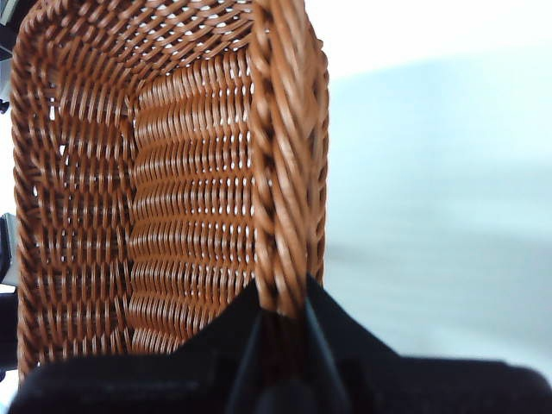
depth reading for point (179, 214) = 22.3 centimeters.
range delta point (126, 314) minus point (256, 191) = 13.5 centimeters.
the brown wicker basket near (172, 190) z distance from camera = 23.0 centimeters.
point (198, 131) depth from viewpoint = 21.9 centimeters.
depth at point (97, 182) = 24.4 centimeters.
